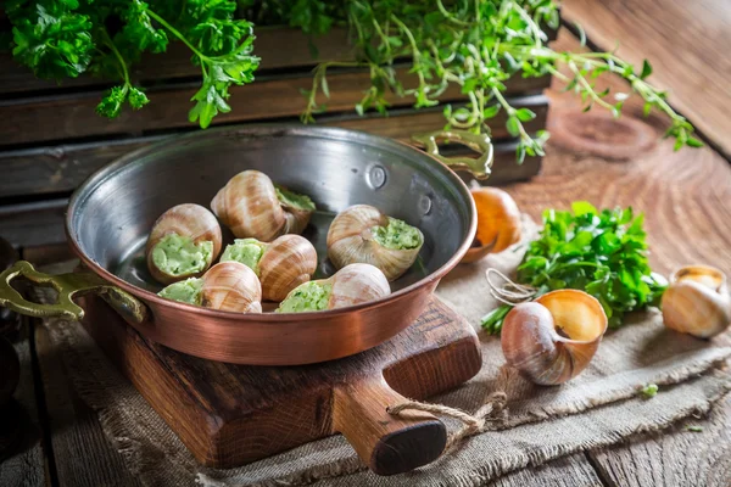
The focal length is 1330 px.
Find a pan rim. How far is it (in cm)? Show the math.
Pixel: (266, 130)
Edges: (65, 218), (474, 214)
Apparent span = sqrt((474 - 65)**2 + (218 - 214)**2) = 409 px
True span ~ 16.4 cm
Depth = focal length * true span / apparent span = 1330 * 16.4 / 409 = 53.3 cm
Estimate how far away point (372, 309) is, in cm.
46.4
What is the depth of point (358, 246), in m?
0.527
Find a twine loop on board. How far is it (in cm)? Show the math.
Pixel: (468, 420)
Edges: (389, 413), (506, 406)
Apparent span = sqrt((506 - 389)**2 + (413 - 406)**2) = 117 px
True span ~ 4.4 cm
Depth = focal length * true span / apparent span = 1330 * 4.4 / 117 = 50.0 cm
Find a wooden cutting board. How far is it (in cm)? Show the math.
Pixel: (300, 395)
Edges: (110, 358), (472, 376)
Apparent span = sqrt((472 - 110)**2 + (376 - 358)**2) = 362 px
True span ~ 13.0 cm
Depth = focal length * true span / apparent span = 1330 * 13.0 / 362 = 47.8 cm
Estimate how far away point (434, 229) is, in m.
0.548
